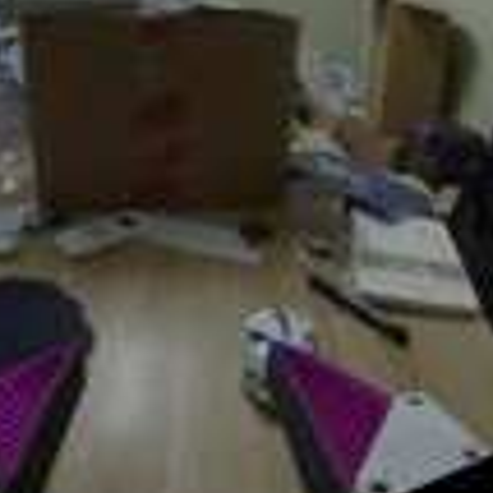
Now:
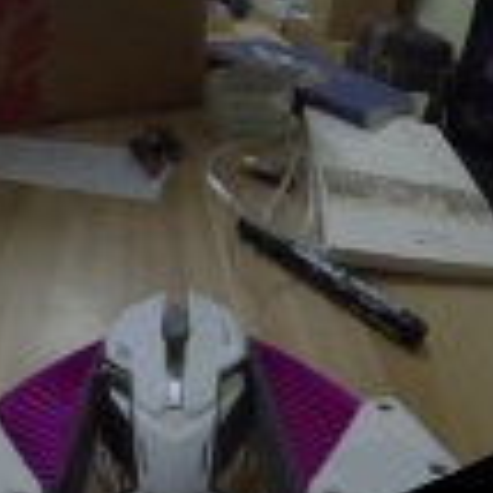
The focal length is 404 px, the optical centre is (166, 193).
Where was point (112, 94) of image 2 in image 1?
[224, 192]
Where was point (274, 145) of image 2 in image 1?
[330, 233]
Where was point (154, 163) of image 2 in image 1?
[257, 241]
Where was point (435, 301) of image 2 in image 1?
[419, 324]
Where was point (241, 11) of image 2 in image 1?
[307, 119]
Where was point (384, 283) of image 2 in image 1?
[390, 312]
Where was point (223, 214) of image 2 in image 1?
[300, 273]
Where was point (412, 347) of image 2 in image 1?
[402, 343]
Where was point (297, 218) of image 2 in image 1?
[342, 276]
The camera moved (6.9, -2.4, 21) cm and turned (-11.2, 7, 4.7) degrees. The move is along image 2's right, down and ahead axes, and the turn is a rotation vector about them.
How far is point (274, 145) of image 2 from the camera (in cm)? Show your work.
Match in image 1: (330, 233)
Lens distortion: too large to triangulate
Depth ≈ 38.9 cm
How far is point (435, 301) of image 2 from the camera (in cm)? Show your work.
Match in image 1: (419, 324)
Lens distortion: too large to triangulate
Depth ≈ 21.8 cm
